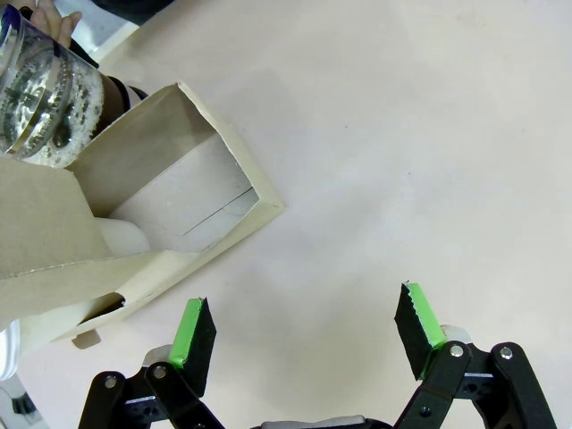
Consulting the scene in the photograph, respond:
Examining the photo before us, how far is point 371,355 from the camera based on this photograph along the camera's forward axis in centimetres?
22.8

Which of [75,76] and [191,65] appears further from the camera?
[191,65]

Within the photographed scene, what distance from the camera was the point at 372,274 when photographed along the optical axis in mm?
233

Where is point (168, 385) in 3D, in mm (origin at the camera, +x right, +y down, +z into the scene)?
(-34, 48, 82)

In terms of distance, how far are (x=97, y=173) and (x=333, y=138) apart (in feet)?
0.583

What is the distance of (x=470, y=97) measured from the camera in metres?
0.227

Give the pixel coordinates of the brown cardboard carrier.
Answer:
(171, 201)

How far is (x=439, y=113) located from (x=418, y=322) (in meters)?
0.190

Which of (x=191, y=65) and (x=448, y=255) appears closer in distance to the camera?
(x=448, y=255)

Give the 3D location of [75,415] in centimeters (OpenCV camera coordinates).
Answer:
(-24.5, 22.8, 26.9)

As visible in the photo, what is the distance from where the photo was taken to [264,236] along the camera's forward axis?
0.247 m

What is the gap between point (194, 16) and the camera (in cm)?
27.1

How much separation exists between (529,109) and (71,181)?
35.7 cm

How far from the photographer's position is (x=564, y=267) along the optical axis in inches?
8.07

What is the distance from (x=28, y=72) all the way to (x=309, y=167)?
0.209 meters

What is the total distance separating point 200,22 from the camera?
0.882ft

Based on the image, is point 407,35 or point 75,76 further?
point 407,35

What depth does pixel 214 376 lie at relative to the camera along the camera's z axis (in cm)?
24.7
